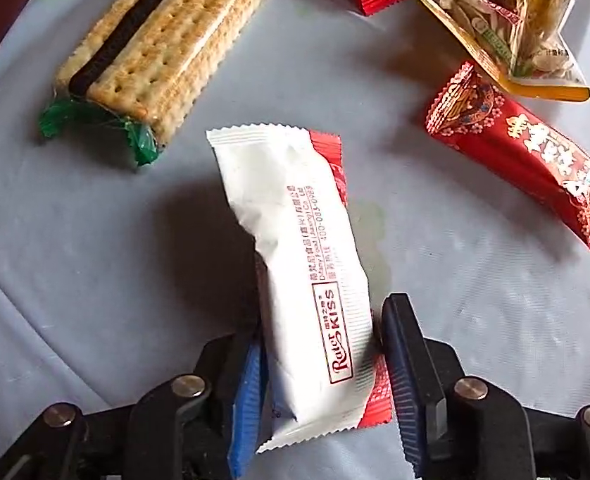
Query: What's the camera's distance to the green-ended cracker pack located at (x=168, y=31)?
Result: 0.134 metres
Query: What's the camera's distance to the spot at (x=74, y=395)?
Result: 0.122 metres
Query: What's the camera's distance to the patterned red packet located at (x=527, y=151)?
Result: 0.127 metres
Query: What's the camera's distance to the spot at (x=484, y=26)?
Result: 0.136 metres
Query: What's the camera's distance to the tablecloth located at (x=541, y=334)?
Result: 0.127 metres
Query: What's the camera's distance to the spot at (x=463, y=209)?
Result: 0.139 metres
